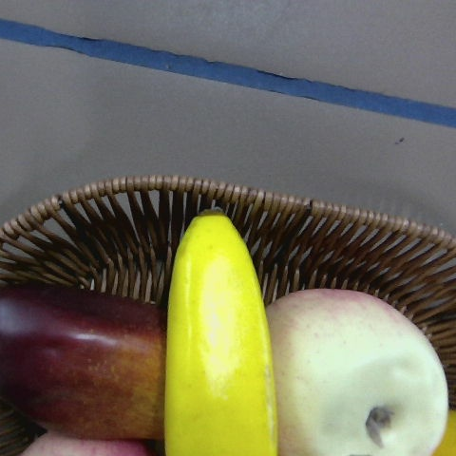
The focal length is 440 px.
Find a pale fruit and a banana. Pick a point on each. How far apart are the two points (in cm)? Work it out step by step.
Pale fruit: pixel (360, 379), depth ≈ 16.1 cm
Banana: pixel (220, 408), depth ≈ 14.7 cm
Offset across the image ≈ 5.3 cm
Depth offset = 16.1 - 14.7 = 1.4 cm
Straight-line distance = √(offset across the image² + depth offset²) = √(5.3² + 1.4²) = 5.5 cm
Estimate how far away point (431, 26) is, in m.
0.230
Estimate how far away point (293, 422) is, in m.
0.163
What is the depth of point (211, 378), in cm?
15.1
